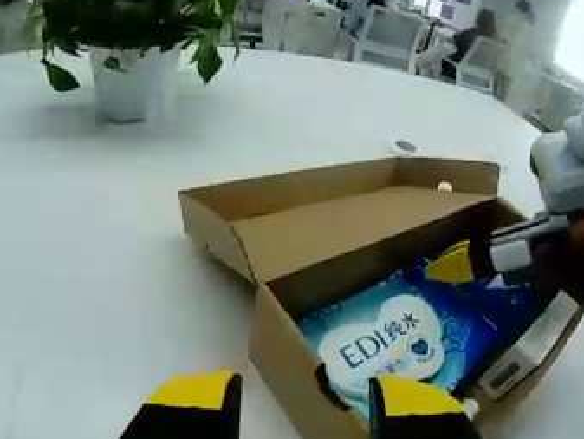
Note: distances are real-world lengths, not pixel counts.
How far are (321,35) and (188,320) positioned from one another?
3043mm

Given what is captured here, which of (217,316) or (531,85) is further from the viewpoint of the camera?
(531,85)

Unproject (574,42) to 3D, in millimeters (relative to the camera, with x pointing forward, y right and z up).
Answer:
(3395, 3800, 2372)

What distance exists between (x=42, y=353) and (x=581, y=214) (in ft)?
1.36

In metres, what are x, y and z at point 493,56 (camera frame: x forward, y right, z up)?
(2.547, 1.706, 1.384)

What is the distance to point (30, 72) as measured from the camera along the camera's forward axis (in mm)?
683

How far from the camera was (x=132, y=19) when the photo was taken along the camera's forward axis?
1.249 ft

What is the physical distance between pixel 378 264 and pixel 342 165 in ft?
0.58

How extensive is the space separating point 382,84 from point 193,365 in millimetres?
895

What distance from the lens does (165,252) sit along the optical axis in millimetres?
339

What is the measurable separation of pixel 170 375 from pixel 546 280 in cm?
28.6

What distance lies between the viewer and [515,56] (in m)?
2.79

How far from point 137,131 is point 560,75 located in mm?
5317

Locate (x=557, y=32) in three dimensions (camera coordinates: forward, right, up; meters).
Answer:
(3.615, 3.704, 2.613)

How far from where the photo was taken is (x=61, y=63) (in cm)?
74.2

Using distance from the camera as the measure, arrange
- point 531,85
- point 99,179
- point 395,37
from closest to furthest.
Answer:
1. point 99,179
2. point 395,37
3. point 531,85

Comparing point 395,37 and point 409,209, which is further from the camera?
point 395,37

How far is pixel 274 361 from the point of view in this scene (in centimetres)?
22.3

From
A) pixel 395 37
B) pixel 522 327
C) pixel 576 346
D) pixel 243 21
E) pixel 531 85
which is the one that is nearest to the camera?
pixel 522 327

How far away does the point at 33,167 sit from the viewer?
0.40m

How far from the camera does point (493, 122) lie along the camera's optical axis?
90.1 centimetres

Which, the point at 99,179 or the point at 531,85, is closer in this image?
the point at 99,179

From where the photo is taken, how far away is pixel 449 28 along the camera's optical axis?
301.3 centimetres
